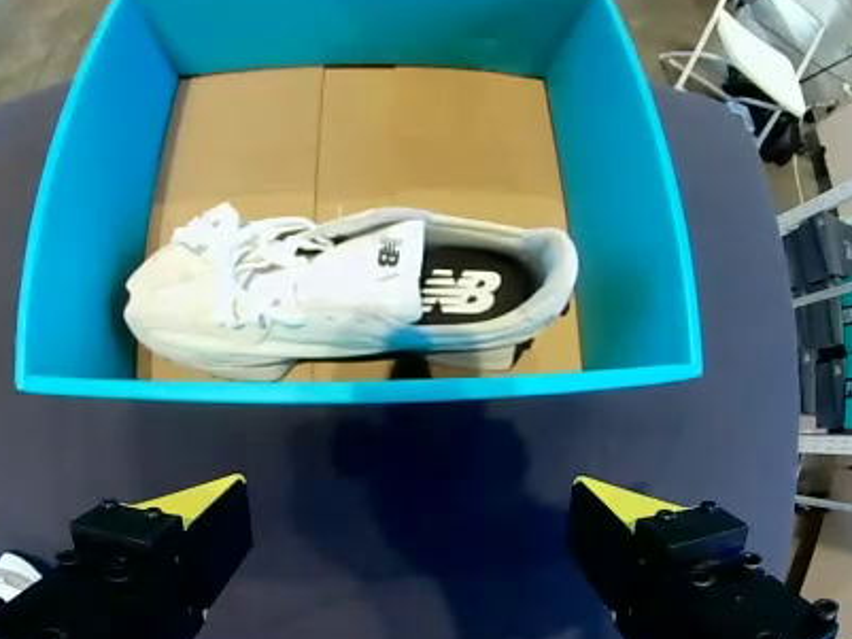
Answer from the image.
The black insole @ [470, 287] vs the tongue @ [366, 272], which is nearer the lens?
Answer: the tongue
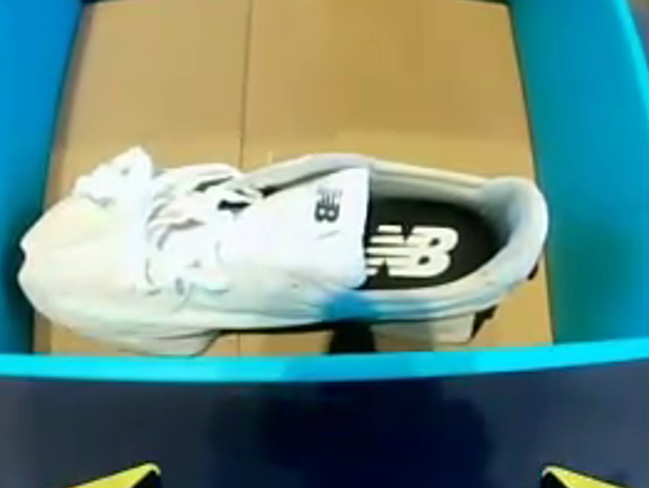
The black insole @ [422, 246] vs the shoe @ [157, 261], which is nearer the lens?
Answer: the shoe
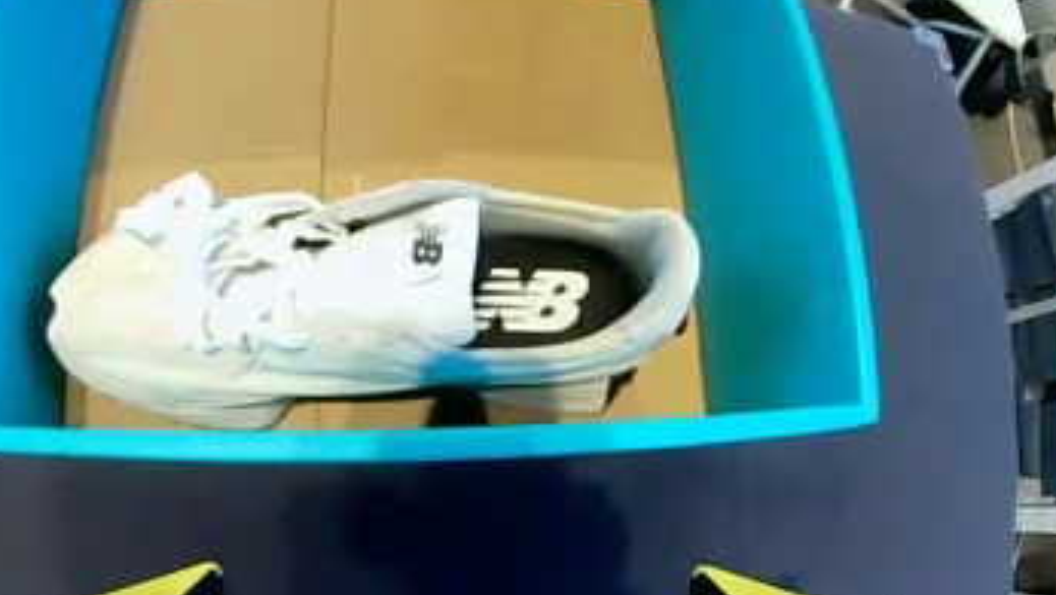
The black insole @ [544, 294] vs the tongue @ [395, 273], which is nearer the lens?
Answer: the tongue
